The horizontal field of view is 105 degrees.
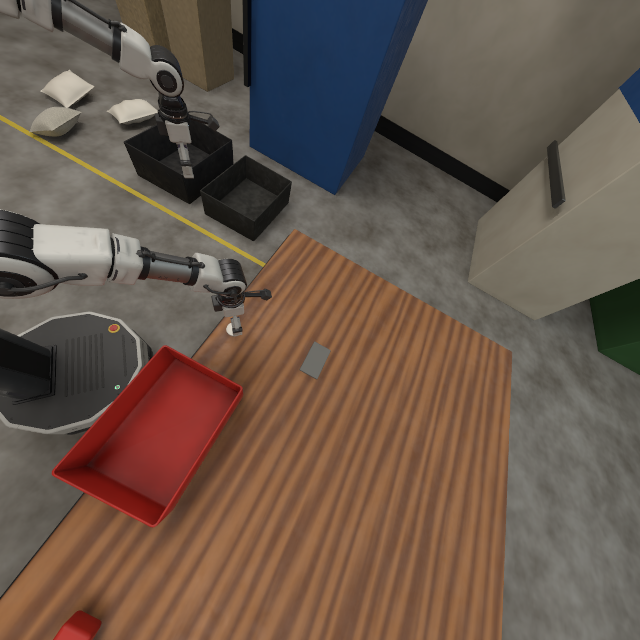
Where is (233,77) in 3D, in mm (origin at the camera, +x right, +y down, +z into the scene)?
(-1026, -2876, 2876)

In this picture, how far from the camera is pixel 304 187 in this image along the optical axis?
242.3 centimetres

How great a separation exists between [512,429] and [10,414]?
9.630 feet

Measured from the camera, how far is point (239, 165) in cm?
205.9

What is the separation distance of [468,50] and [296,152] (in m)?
2.024

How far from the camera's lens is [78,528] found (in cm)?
54.8

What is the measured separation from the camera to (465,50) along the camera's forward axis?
2422mm

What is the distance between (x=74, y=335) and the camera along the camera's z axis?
46.14 inches

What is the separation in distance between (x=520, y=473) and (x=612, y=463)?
98.8cm

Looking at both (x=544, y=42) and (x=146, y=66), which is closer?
(x=146, y=66)

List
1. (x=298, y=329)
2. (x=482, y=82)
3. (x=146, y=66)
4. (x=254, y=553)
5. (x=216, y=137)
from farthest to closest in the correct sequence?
(x=482, y=82) → (x=216, y=137) → (x=298, y=329) → (x=254, y=553) → (x=146, y=66)

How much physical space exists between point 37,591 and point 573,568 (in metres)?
2.669

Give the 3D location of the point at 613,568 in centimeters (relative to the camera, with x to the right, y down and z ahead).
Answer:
(197.2, 166.9, 163.0)

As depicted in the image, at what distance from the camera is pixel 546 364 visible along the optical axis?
2263 millimetres

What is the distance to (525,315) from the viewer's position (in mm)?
2472

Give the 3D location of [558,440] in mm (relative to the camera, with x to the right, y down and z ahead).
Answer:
(1912, 966, 1944)

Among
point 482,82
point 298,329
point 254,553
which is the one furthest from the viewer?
point 482,82

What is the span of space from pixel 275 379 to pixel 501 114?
12.287ft

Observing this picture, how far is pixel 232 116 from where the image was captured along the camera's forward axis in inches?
102.36

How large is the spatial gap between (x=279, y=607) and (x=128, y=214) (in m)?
2.323

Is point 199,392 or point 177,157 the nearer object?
point 199,392

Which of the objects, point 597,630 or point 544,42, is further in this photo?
point 544,42

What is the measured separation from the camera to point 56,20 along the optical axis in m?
0.432
